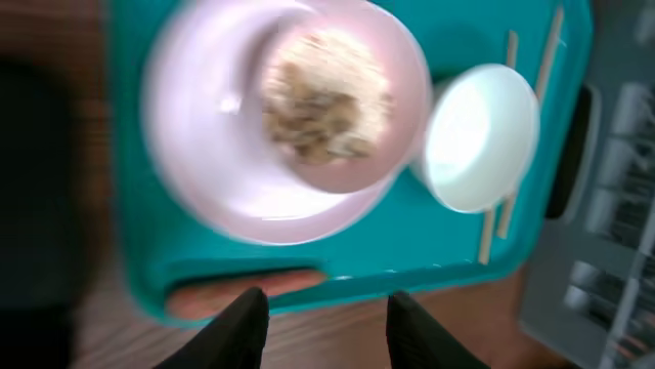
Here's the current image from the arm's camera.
### To move the white cup toward the middle of the image, do I slide it right or left?
left

### After exchanging the two side halves of this picture, would the left half contain the white cup?
yes

